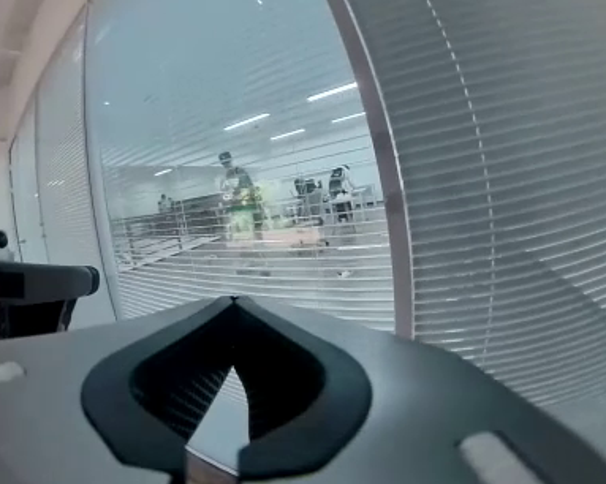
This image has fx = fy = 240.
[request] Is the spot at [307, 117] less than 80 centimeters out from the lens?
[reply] yes
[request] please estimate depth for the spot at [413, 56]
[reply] approx. 35.0 centimeters
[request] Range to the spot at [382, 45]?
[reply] approx. 35.6 centimeters
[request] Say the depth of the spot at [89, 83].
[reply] approx. 63.4 centimeters
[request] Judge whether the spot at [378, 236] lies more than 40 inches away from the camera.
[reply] no
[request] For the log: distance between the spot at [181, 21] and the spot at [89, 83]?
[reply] approx. 63.7 centimeters
